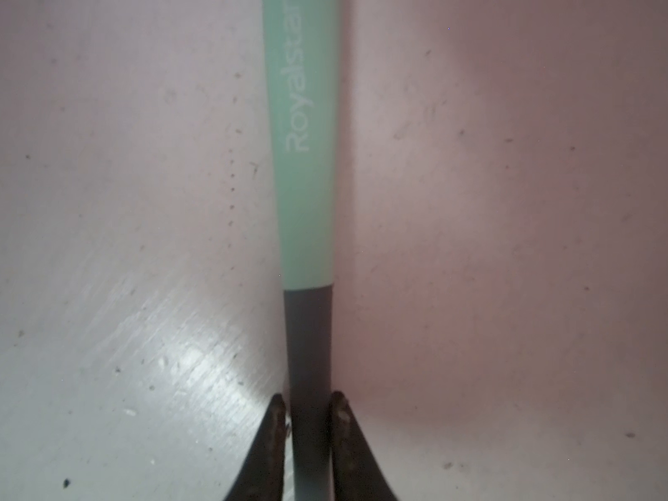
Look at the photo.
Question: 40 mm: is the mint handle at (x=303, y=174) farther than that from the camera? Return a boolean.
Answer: true

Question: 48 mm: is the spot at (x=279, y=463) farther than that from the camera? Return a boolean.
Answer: true

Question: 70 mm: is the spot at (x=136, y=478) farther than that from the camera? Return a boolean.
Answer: true

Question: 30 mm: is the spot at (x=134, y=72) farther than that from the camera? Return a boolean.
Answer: true

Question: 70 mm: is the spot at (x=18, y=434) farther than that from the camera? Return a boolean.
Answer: true

